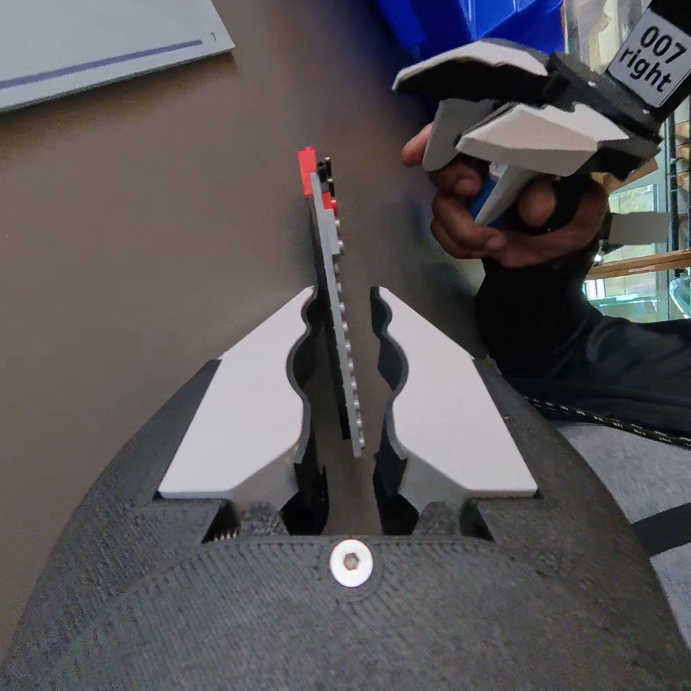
Looking at this photo, what's the depth of the surface at (626, 468)? In inches, please.
9.9
Looking at this photo, what's the depth of the surface at (176, 449)? In inches, please.
2.9
Looking at this photo, what's the depth of the surface at (216, 146)? In inches, please.
4.6
Looking at this photo, what's the depth of the surface at (679, 499)? In inches, please.
8.7
